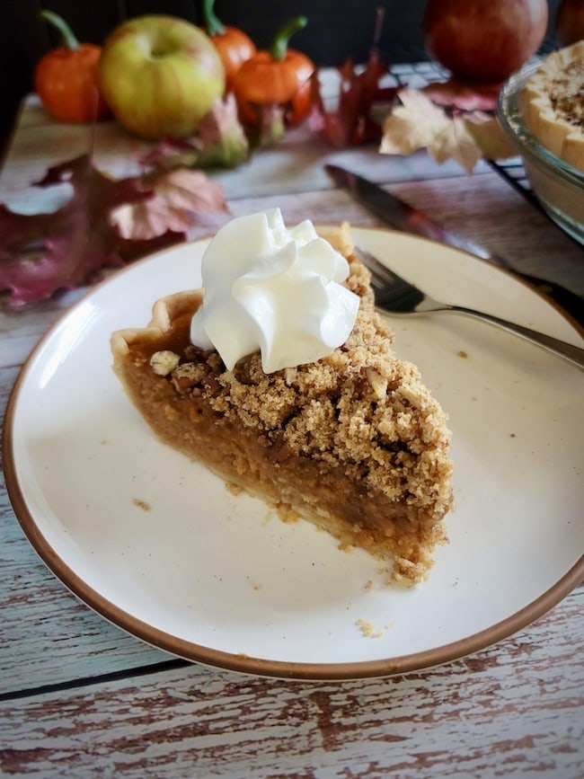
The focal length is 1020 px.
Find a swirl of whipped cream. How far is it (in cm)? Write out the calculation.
Location: (273, 293)
Edge pixels: (201, 271), (354, 320)
Size in pixels = √((354 - 201)² + (320 - 271)²) = 161 px
Actual size ≈ 5.3 cm
Depth = focal length × actual size / size in pixels = 1020 × 5.3 / 161 = 33.6 cm
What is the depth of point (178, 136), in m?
0.504
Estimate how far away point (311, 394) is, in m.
0.330
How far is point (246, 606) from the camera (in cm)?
30.9
